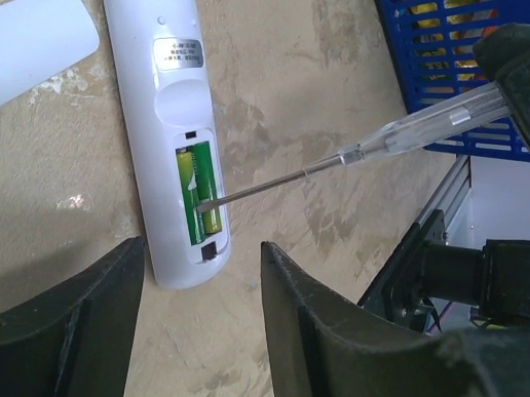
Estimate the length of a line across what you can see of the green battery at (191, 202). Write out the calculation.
Real span ≈ 4.3 cm
Edge pixels: (183, 151), (198, 243)
Span in pixels = sqrt((198 - 183)^2 + (243 - 151)^2) = 93 px
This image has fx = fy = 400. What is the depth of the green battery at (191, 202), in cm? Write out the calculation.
Distance = focal length * real span / span in pixels = 400 * 4.3 / 93 = 18.5 cm
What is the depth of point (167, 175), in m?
0.17
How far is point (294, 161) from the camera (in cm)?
28.0
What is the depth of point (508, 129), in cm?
39.2
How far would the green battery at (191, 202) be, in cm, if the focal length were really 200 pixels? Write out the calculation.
Distance = focal length * real span / span in pixels = 200 * 4.3 / 93 = 9.2 cm
